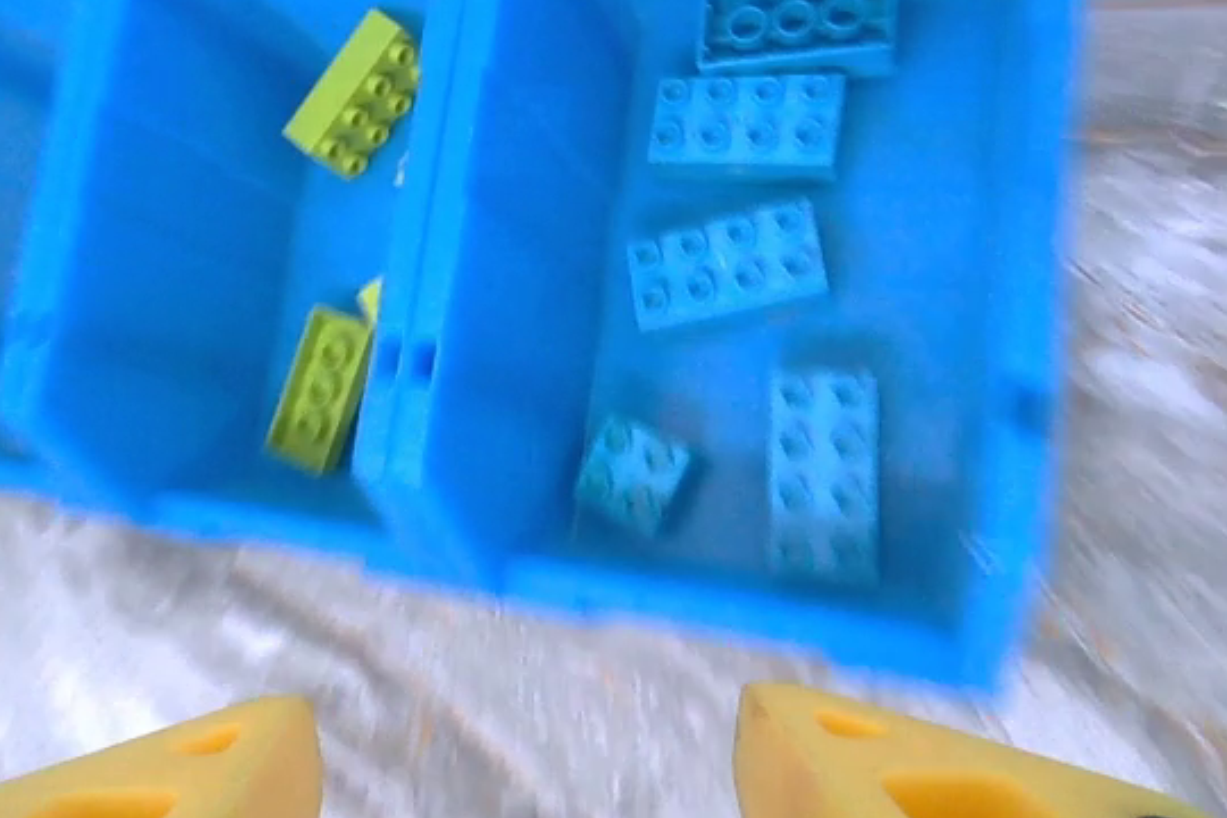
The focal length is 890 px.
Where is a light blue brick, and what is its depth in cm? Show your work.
Location: (828, 19)
Opposite edges: (703, 19), (896, 19)
Size in the image = 896 - 703 = 193 px
Physical size: about 6.4 cm
Depth = focal length * physical size / size in the image = 890 * 6.4 / 193 = 29.5 cm
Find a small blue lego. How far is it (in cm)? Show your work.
Location: (753, 257)
Opposite edges: (633, 284), (819, 243)
Size in the image = sqrt((819 - 633)^2 + (284 - 243)^2) = 190 px
Physical size: about 6.3 cm
Depth = focal length * physical size / size in the image = 890 * 6.3 / 190 = 29.5 cm
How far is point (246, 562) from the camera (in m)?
0.389
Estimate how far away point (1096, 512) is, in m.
0.264
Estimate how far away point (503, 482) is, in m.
0.273
